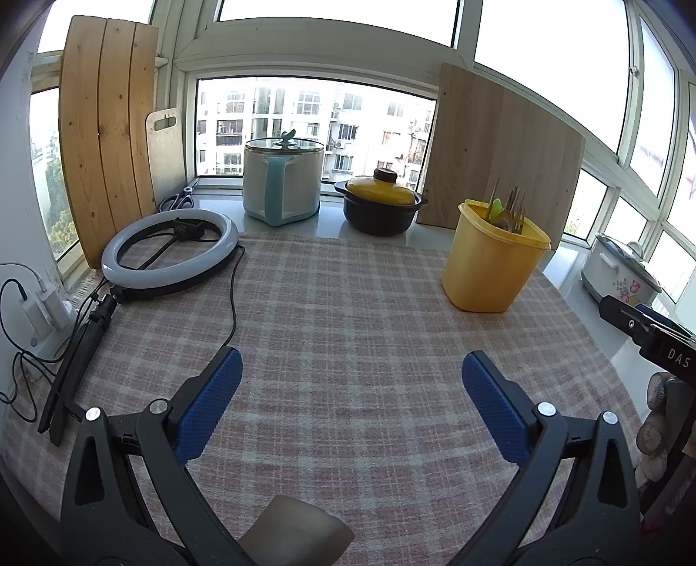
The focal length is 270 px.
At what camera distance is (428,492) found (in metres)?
0.17

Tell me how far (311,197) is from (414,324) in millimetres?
332

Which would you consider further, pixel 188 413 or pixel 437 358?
pixel 437 358

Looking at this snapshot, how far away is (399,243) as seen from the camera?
20.80 inches

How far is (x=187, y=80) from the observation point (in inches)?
17.36

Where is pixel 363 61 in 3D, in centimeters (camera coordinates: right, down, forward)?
(3.1, -47.9, 46.0)

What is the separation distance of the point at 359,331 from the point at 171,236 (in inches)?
15.36

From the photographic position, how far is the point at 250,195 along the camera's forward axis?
19.44 inches

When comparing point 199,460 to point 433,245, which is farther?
point 433,245

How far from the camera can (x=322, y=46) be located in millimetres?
434

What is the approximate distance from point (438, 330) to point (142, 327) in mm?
385

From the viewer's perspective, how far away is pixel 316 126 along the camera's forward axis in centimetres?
61.2

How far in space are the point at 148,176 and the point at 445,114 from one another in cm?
68.0

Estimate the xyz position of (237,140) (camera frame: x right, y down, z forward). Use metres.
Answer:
(-0.299, -0.358, 0.607)

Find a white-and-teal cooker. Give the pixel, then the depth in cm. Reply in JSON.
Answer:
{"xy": [283, 181], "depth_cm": 43.1}

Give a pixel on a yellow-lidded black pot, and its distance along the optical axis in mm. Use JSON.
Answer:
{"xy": [381, 200], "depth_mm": 499}

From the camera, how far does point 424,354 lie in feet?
1.00

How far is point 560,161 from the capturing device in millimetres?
564

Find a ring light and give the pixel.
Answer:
(170, 253)

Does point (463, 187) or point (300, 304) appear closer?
point (300, 304)
